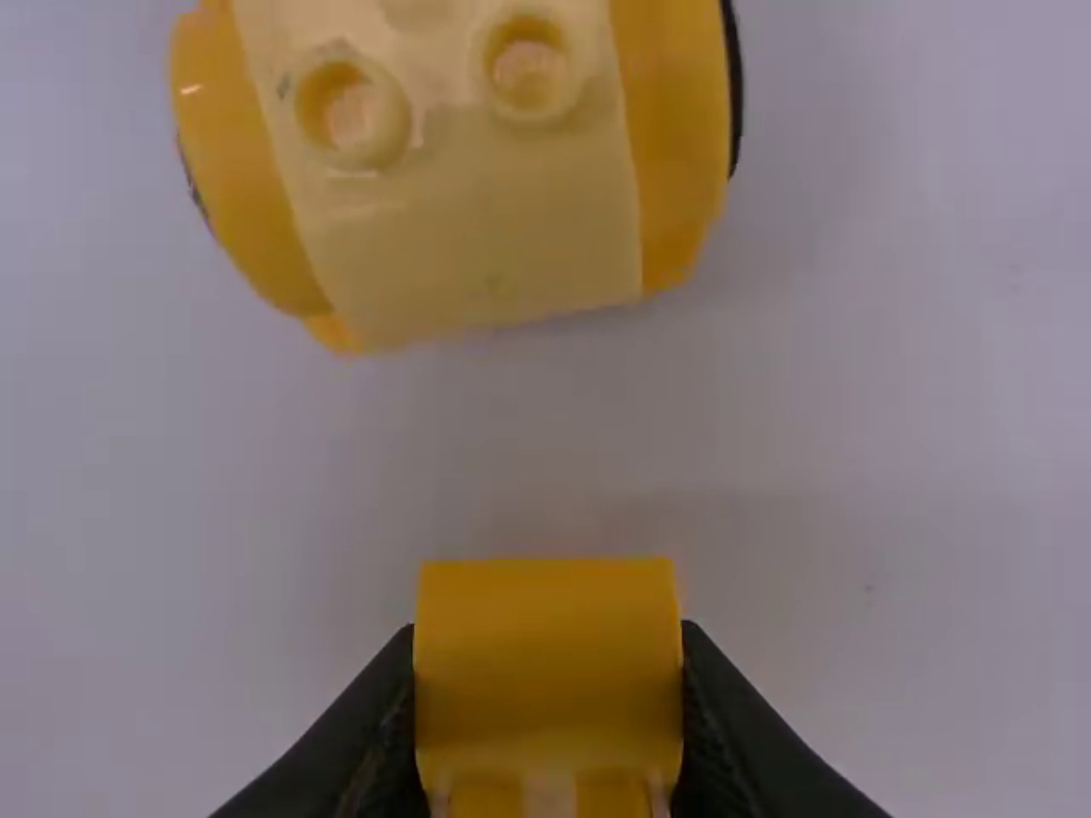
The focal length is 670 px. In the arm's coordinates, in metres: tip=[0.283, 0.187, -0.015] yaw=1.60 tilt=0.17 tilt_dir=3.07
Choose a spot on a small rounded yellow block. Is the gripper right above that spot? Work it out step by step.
Small rounded yellow block: pixel (418, 169)
Where the gripper would land: (552, 661)
Offset right in the picture ≈ -0.011 m
Offset up in the picture ≈ 0.064 m
Picture right, in the arm's axes = (cos(yaw), sin(yaw)) = (cos(1.60), sin(1.60)) = (-0.029, 1.000)
Picture up, in the arm's axes = (-sin(yaw), cos(yaw)) = (-1.000, -0.029)
Move = offset right × picture right + offset up × picture up = -0.011 × (-0.029, 1.000) + 0.064 × (-1.000, -0.029) = (-0.064, -0.013) m
Goal = tip + move = (0.283, 0.187) + (-0.064, -0.013) = (0.219, 0.174) m
Distance to move = √((-0.064)² + (-0.013)²) = 0.065 m
Lined up (within 0.02 m)? 0.065 ≥ 0.02, so no
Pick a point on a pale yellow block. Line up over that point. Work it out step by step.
Pale yellow block: pixel (490, 213)
Where the gripper would land: (552, 661)
Offset right in the picture ≈ -0.005 m
Offset up in the picture ≈ 0.060 m
Picture right, in the arm's axes = (cos(yaw), sin(yaw)) = (cos(1.60), sin(1.60)) = (-0.029, 1.000)
Picture up, in the arm's axes = (-sin(yaw), cos(yaw)) = (-1.000, -0.029)
Move = offset right × picture right + offset up × picture up = -0.005 × (-0.029, 1.000) + 0.060 × (-1.000, -0.029) = (-0.060, -0.007) m
Goal = tip + move = (0.283, 0.187) + (-0.060, -0.007) = (0.223, 0.180) m
Distance to move = √((-0.060)² + (-0.007)²) = 0.060 m
Lined up before the move (within 0.02 m)? 0.060 ≥ 0.02, so no
